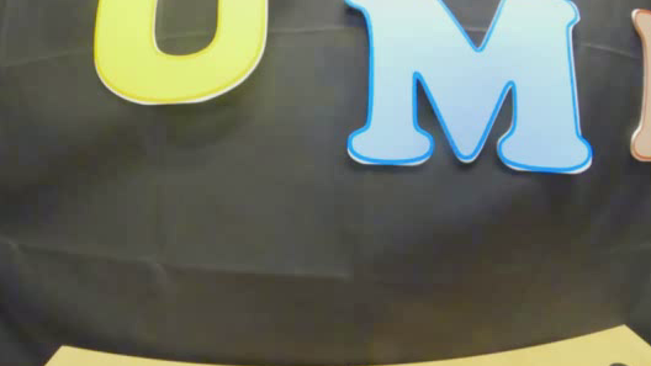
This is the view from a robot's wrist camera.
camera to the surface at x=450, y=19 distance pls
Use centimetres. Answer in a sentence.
Measured from the camera, the surface at x=450, y=19 is 56.3 cm away.
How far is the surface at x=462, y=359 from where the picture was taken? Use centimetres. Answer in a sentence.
The camera is separated from the surface at x=462, y=359 by 65.6 cm.
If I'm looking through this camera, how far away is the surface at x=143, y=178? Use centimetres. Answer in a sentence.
Measured from the camera, the surface at x=143, y=178 is 61.7 cm away.
